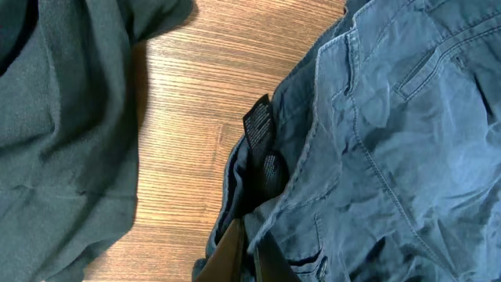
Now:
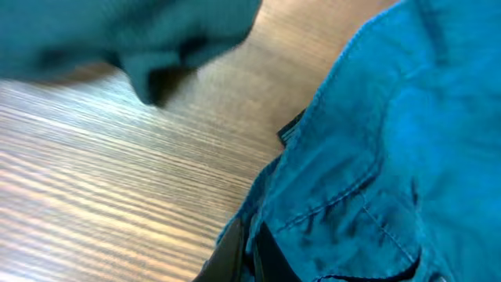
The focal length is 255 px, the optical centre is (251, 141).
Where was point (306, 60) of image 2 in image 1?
[178, 224]
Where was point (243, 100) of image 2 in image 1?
[142, 259]
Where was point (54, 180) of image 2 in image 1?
out of view
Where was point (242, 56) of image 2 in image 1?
[132, 234]
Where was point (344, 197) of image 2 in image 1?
out of view
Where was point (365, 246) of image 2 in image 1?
out of view
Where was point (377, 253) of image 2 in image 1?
out of view
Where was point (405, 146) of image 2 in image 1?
hidden
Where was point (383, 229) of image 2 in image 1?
out of view
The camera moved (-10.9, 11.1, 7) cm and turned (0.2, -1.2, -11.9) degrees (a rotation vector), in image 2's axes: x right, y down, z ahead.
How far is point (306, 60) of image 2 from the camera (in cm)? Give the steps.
In image 1: (178, 224)
Lens distortion: small
Corrected for the turn = (178, 224) rotated by (-0.2, 1.2, 11.9) degrees = (168, 208)
Disparity in y = 208 − 60 = 148 px
Pixels from centre = 208 − 141 = 67 px
Depth = (focal length × move down − pixels from centre × move ahead) ÷ disparity = (255 × 11.1 − 67 × 7) ÷ 148 = (2830.5 − 469) ÷ 148 = 2361.5 ÷ 148 = 16.0 cm
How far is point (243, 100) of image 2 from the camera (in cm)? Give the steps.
In image 1: (142, 259)
Lens distortion: small
Corrected for the turn = (142, 259) rotated by (-0.2, 1.2, 11.9) degrees = (126, 235)
Disparity in y = 235 − 100 = 135 px
Pixels from centre = 235 − 141 = 94 px
Depth = (focal length × move down − pixels from centre × move ahead) ÷ disparity = (255 × 11.1 − 94 × 7) ÷ 135 = (2830.5 − 658) ÷ 135 = 2172.5 ÷ 135 = 16.1 cm
